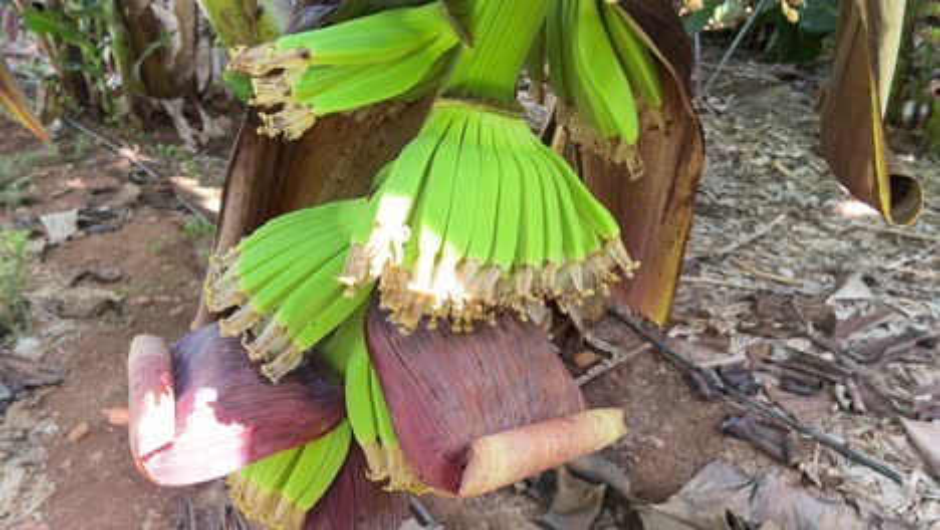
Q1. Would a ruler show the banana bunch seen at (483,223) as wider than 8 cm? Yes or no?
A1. Yes

